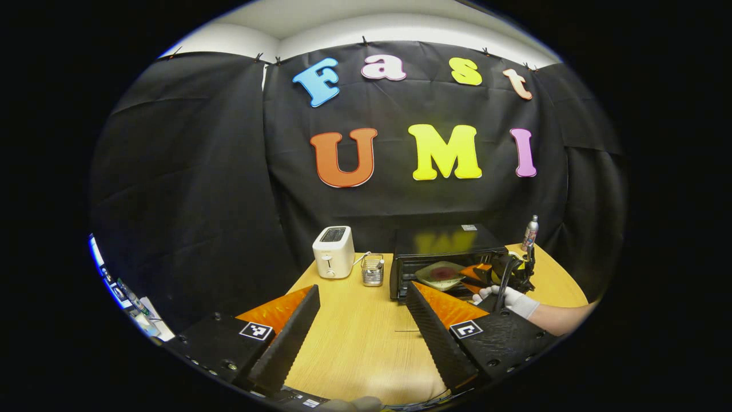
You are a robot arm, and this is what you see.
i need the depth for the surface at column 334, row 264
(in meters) Its depth is about 0.59 m.
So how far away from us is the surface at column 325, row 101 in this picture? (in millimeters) Maybe 724 mm.
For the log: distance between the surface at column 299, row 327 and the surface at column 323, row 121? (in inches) I get 35 in.
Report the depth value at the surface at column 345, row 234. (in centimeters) It's roughly 65 cm from the lens.
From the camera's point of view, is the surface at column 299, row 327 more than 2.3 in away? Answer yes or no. yes
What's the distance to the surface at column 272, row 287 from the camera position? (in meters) 0.77 m.
